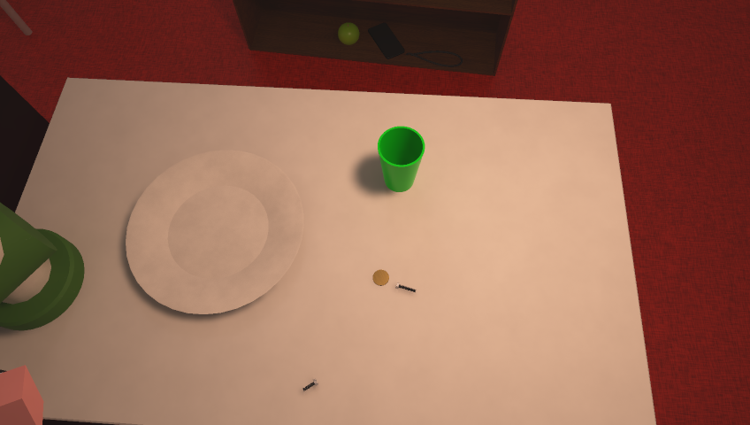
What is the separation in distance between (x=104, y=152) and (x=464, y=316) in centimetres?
61.8

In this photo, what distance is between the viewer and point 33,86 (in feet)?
6.11

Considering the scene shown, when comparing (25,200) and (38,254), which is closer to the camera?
(38,254)

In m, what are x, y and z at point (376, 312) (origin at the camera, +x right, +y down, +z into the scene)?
(0.002, 0.139, 0.721)

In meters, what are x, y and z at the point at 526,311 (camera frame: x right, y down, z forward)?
(0.210, 0.136, 0.719)

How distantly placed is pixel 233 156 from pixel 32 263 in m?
0.30

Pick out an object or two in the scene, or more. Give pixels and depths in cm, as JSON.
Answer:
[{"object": "plate", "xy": [214, 232], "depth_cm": 77.0}]

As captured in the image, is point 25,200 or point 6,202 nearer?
point 25,200

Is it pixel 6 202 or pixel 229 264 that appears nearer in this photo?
pixel 229 264

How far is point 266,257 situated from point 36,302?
30.8 centimetres

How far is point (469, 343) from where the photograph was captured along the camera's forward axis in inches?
27.61

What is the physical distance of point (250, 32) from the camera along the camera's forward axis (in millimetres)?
1888

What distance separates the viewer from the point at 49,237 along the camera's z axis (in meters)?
0.74

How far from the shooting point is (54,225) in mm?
783

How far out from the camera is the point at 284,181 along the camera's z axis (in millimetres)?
788

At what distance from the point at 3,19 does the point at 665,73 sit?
2472mm

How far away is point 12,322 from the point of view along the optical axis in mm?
688

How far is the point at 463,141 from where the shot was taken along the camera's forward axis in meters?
0.83
